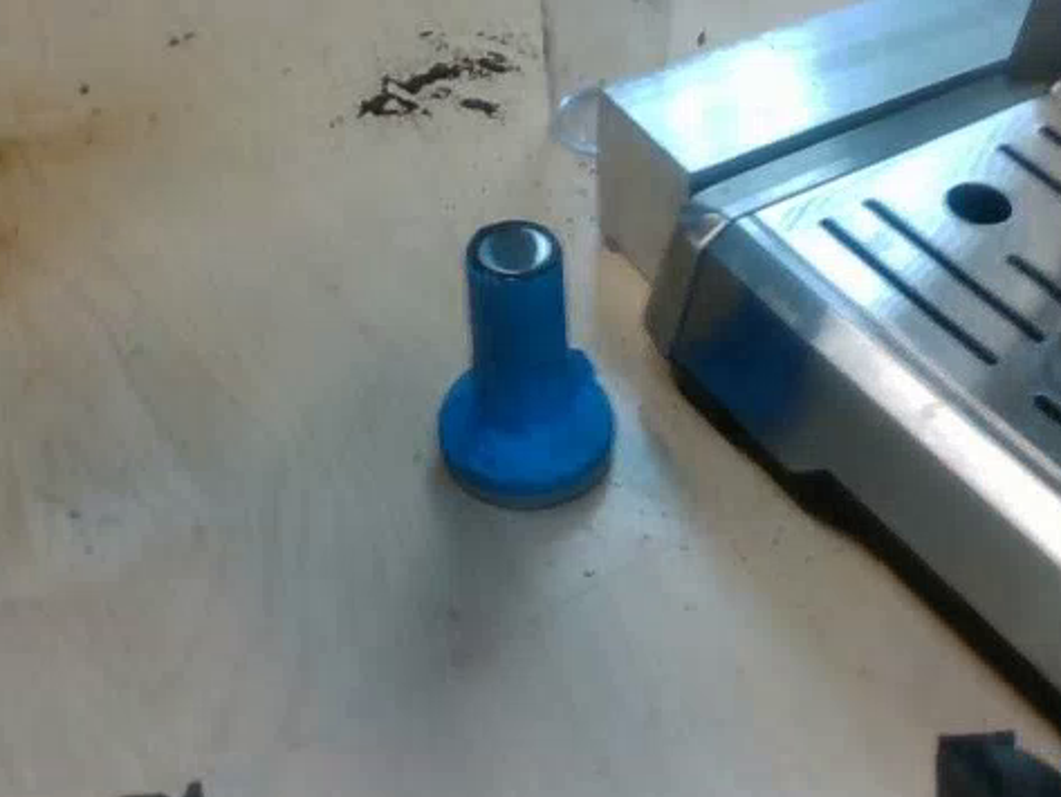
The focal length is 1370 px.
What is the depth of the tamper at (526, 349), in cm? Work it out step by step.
Actual size ≈ 7.7 cm
Endpoints: (526, 221), (526, 508)
Size in the image = 508 - 221 = 287 px
Distance from the camera = focal length · actual size / size in the image = 1370 · 7.7 / 287 = 36.8 cm
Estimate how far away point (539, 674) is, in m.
0.34
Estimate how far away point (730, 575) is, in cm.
36.4
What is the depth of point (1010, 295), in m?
0.35
